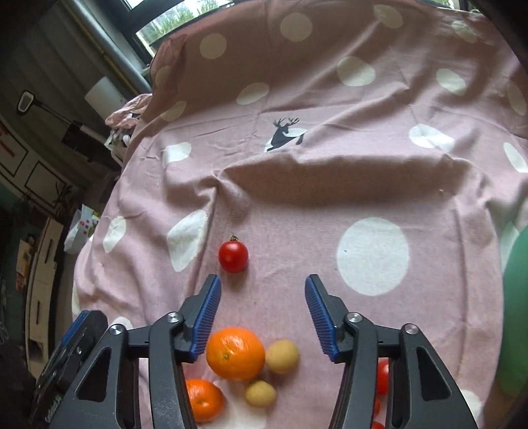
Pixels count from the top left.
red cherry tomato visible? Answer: Yes
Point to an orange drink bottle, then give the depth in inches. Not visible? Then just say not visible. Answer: not visible
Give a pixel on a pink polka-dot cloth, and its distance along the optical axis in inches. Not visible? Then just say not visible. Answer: x=330, y=198, 7.4 inches
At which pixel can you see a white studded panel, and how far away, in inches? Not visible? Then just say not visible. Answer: not visible
